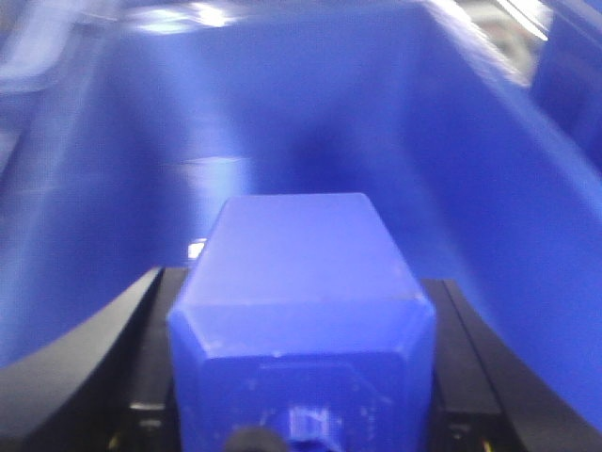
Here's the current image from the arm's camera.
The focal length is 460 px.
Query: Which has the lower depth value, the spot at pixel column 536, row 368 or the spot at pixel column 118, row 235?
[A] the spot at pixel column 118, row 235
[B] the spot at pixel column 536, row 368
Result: [B]
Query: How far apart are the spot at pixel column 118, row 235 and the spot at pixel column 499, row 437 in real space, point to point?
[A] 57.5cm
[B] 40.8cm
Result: [B]
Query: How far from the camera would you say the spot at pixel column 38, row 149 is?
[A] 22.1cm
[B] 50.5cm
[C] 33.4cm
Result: [C]
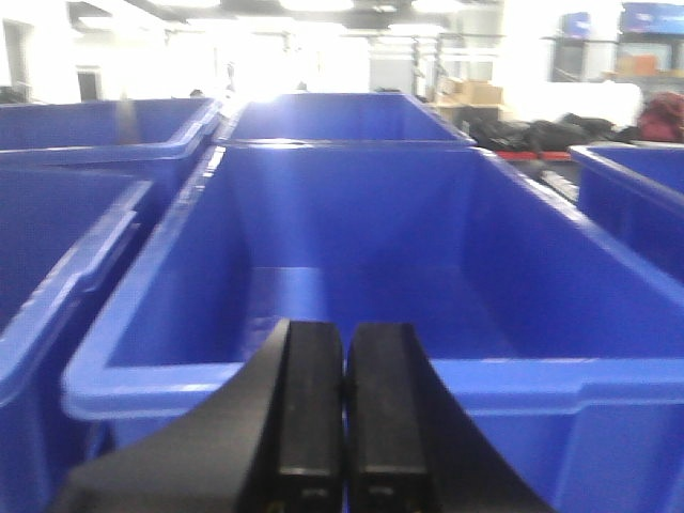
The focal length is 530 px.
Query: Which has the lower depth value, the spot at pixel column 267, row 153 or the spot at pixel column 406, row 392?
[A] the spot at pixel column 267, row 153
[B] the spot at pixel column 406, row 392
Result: [B]
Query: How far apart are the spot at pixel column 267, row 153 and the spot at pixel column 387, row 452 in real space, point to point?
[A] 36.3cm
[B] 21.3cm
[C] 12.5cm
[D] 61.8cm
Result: [D]
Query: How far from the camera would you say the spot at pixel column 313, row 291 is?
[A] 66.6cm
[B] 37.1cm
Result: [A]
